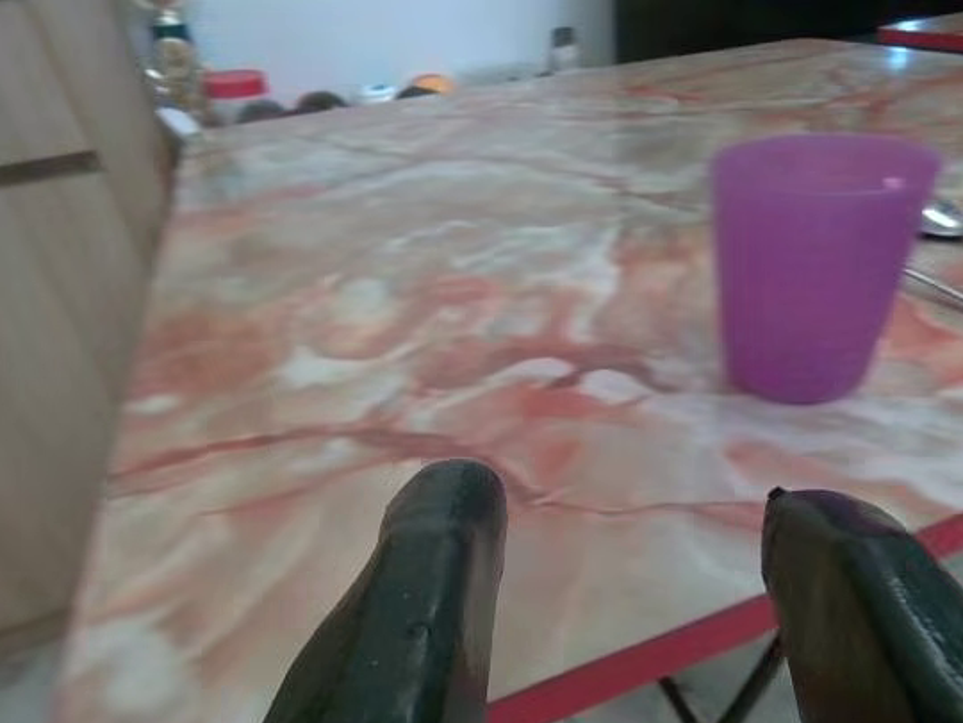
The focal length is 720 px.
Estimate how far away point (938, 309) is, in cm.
31.6
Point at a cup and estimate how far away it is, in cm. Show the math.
Pixel: (817, 263)
Endpoints: (716, 269), (905, 269)
Span in pixels = 905 - 716 = 189 px
Actual span ≈ 6.2 cm
Depth = focal length · actual span / span in pixels = 720 · 6.2 / 189 = 23.6 cm
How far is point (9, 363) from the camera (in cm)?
89.1
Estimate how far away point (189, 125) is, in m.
1.05
